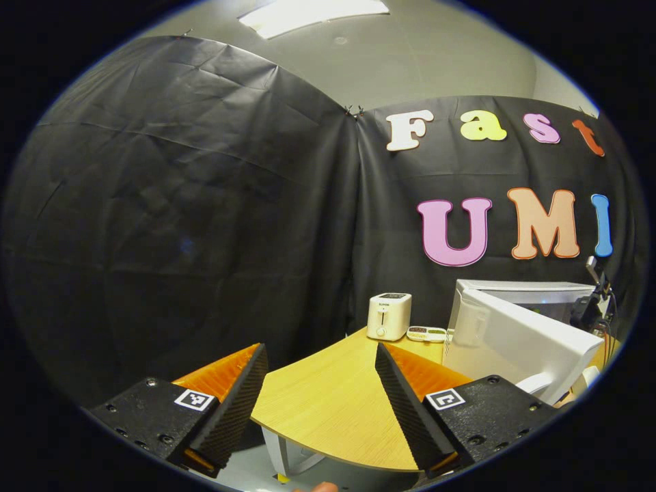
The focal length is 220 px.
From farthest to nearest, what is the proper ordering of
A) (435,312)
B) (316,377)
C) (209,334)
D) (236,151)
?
(435,312) → (236,151) → (209,334) → (316,377)

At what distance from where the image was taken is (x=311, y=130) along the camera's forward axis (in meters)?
0.796

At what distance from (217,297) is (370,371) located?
42.1 centimetres

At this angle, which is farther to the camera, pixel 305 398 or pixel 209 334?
pixel 209 334

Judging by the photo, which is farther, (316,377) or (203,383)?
(316,377)

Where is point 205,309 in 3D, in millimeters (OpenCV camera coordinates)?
(-295, 175, 447)

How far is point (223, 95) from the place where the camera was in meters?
0.471

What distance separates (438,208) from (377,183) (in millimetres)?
336

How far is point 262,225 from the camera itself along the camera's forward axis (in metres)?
0.599

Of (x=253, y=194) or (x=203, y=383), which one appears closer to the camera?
(x=203, y=383)

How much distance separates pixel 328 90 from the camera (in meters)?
1.055

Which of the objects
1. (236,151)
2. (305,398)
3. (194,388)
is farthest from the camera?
(236,151)

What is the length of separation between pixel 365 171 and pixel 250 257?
78.5 cm

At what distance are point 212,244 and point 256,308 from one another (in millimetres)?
235

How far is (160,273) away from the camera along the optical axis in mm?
374

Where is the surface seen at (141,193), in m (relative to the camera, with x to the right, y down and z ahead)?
(-0.408, -0.135, 0.336)

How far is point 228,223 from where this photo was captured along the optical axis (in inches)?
20.32

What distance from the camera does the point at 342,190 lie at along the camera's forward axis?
3.087ft

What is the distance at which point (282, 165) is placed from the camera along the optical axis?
0.666 meters

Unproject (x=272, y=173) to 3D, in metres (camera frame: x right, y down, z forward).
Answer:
(-0.170, -0.258, 0.636)

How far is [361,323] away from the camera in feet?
3.034

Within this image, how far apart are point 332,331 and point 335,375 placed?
459 millimetres

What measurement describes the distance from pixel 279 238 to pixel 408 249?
21.44 inches
